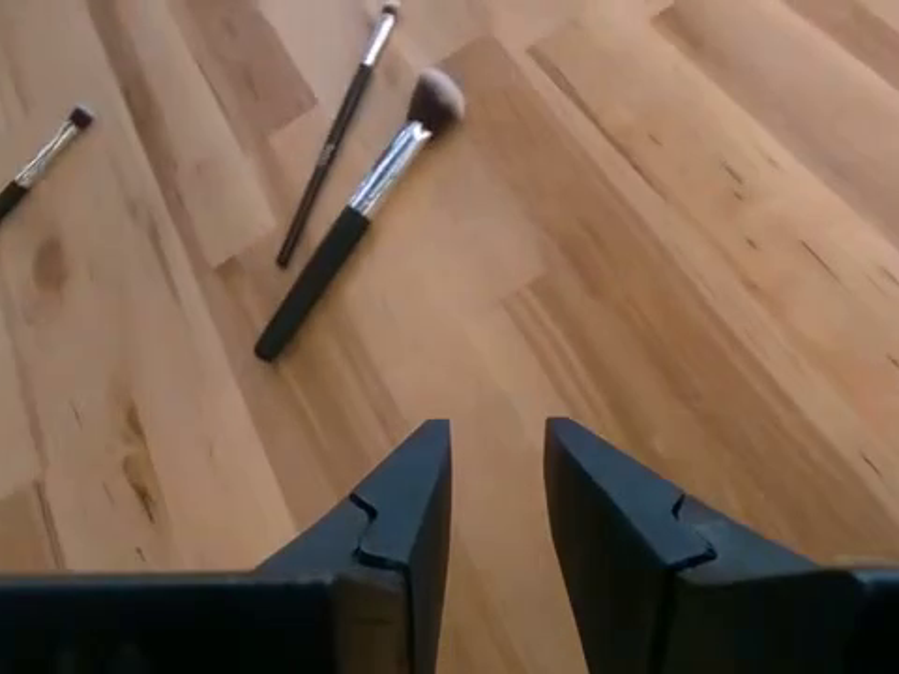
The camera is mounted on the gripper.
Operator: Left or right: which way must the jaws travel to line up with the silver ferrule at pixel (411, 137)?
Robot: left
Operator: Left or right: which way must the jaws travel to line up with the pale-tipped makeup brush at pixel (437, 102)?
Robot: left
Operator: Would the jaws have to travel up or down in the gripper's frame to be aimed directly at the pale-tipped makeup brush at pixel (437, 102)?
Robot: up
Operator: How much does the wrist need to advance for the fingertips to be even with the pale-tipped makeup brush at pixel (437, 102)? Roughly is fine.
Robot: 18 centimeters
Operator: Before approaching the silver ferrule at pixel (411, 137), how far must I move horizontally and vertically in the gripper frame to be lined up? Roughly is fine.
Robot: 3 centimeters to the left and 4 centimeters up
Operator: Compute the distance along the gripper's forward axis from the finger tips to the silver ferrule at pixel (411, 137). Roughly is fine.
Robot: 17 centimeters
